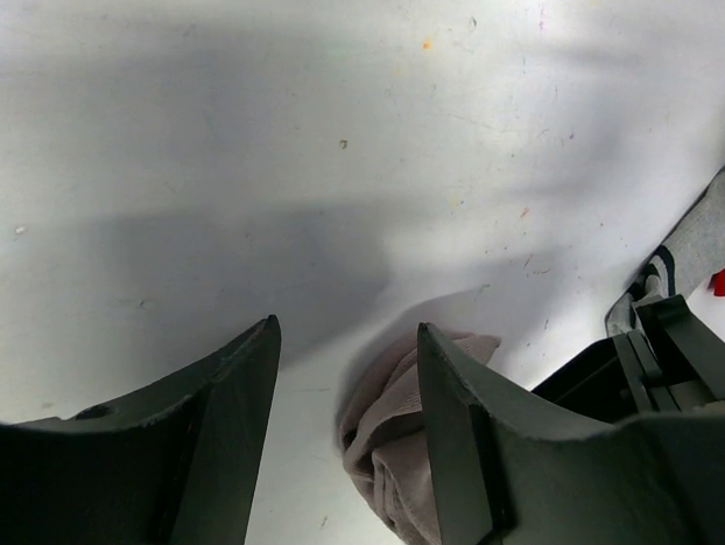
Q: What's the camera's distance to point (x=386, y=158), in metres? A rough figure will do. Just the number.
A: 0.15
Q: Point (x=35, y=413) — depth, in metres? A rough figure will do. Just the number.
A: 0.12
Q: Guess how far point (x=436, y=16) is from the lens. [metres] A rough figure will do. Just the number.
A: 0.15
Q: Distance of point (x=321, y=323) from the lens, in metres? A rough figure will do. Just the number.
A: 0.16
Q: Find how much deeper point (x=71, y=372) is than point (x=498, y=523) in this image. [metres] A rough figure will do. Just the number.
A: 0.05
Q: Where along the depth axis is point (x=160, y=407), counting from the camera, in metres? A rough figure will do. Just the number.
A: 0.08
